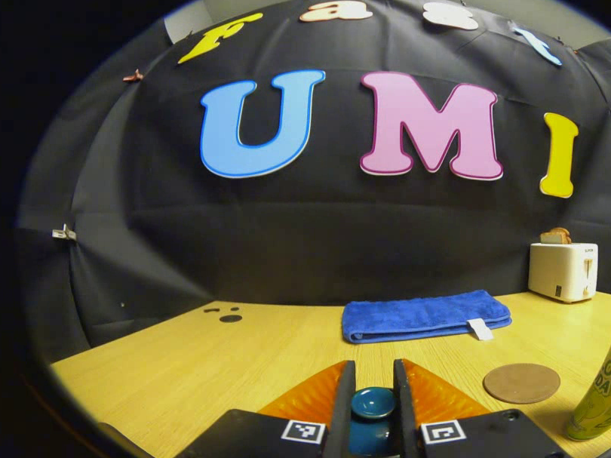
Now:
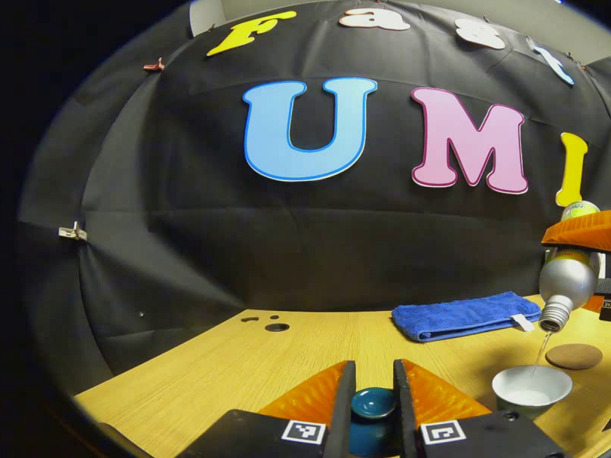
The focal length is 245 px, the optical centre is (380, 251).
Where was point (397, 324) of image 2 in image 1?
[342, 321]
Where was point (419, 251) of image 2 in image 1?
[373, 244]
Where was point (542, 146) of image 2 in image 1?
[522, 127]
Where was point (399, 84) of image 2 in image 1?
[350, 72]
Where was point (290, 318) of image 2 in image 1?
[246, 310]
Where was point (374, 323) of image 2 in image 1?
[322, 319]
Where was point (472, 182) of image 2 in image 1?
[432, 168]
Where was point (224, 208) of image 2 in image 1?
[188, 207]
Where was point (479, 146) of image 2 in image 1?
[440, 128]
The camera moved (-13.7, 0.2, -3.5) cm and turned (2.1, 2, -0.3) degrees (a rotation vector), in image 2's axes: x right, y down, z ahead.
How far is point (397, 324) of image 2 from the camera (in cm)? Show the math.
Match in image 1: (342, 321)
Lens distortion: too large to triangulate
Depth by eye ≈ 52.8 cm
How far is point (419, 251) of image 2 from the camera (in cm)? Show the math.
Match in image 1: (373, 244)
Lens distortion: small
Without the rotation = (373, 244) rotated by (-2.1, -2, 0.3) degrees = (364, 253)
Parallax in x = 364 - 419 = -55 px
Pixels from centre = 364 - 380 = -16 px
Depth = (focal length · move right - pixels from centre · move ahead) / parallax = (245 · (-13.7) - (-16) · (-3.5)) / (-55) = (-3356.5 - 56) / (-55) = -3412.5 / (-55) = 62.0 cm
